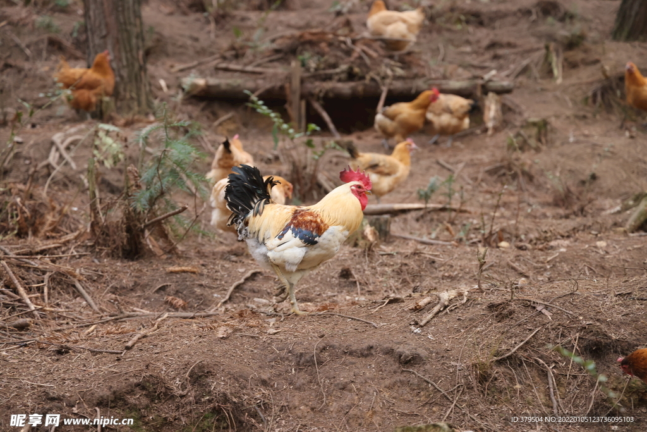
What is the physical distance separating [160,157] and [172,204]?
82 cm

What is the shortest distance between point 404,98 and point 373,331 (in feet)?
56.8

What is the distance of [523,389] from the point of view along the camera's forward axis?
6.46 m

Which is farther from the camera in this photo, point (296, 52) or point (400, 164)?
point (296, 52)

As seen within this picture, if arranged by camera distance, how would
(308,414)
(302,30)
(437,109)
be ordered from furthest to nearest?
(302,30) → (437,109) → (308,414)

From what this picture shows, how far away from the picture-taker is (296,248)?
8273 millimetres

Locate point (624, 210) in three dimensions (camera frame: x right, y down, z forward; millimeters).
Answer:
(4048, -76, 14273)

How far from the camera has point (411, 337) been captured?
723 centimetres

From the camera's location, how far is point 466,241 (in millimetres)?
13109

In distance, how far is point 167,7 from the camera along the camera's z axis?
30312 millimetres

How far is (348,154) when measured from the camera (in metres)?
18.7

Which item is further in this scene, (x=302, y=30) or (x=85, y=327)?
(x=302, y=30)

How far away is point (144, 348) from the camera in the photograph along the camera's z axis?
7418mm

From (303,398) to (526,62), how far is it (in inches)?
830

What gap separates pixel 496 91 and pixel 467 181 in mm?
5120

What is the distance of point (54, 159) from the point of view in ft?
48.4

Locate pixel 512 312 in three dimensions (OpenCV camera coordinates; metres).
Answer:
(1.29, 0.66, 7.25)

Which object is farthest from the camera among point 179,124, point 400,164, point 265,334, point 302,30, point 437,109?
point 302,30

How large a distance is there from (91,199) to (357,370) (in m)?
4.92

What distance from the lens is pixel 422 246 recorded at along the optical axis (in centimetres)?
1284

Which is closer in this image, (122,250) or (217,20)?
(122,250)

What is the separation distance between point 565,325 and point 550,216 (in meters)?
8.59

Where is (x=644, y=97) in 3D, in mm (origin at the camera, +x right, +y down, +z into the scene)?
(5781, -2142, 19141)
